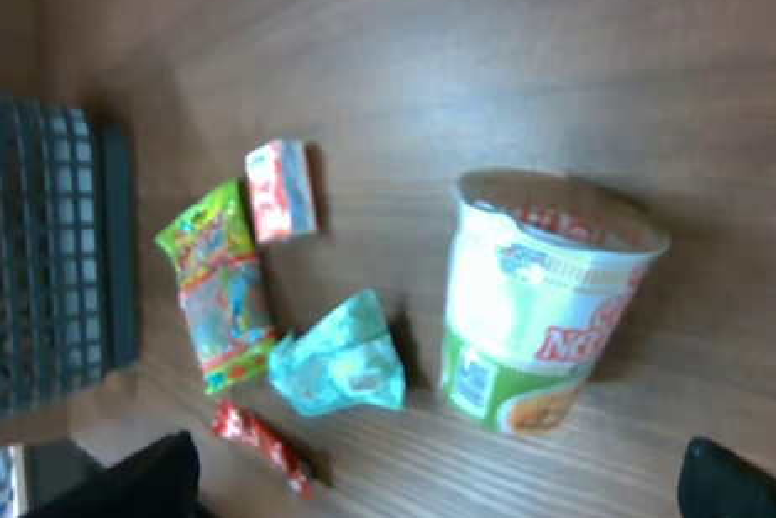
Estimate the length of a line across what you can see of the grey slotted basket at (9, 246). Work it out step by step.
Actual size ≈ 34.7 cm
Edges: (17, 100), (17, 411)
Size in pixels = 411 - 100 = 311 px
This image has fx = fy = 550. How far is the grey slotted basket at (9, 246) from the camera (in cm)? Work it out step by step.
Depth = focal length · actual size / size in pixels = 550 · 34.7 / 311 = 61.4 cm
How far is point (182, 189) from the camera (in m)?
0.59
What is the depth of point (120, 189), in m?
0.68
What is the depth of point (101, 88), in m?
0.73
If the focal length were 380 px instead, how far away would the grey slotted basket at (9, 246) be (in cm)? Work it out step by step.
Depth = focal length · actual size / size in pixels = 380 · 34.7 / 311 = 42.4 cm
